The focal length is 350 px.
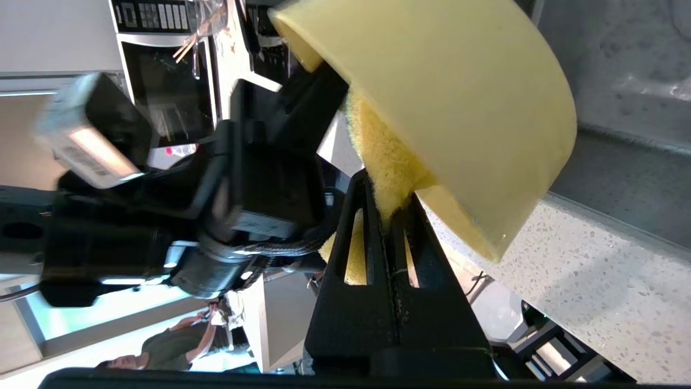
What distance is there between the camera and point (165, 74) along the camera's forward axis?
115.1 cm

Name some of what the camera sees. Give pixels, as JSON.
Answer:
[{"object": "bowl", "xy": [459, 98]}]

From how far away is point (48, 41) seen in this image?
1.290 meters

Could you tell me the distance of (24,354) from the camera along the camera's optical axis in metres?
2.921

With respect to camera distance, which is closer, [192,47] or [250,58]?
[250,58]

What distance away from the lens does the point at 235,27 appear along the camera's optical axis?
3.049 ft

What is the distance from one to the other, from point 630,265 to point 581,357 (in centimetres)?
79.1

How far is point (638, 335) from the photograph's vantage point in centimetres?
24.3

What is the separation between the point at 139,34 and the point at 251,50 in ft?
1.593

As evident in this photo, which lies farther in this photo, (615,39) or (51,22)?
(51,22)

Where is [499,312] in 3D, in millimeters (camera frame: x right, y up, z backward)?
(505, -387, -1141)

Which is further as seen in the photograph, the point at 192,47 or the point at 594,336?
the point at 192,47

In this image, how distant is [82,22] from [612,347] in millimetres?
1763

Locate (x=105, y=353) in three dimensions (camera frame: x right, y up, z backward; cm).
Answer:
(-228.9, -150.5, -326.7)

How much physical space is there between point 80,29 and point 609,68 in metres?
1.673

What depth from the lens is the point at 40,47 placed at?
4.221 ft

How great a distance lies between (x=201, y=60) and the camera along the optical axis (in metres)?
1.166

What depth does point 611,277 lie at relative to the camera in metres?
0.251
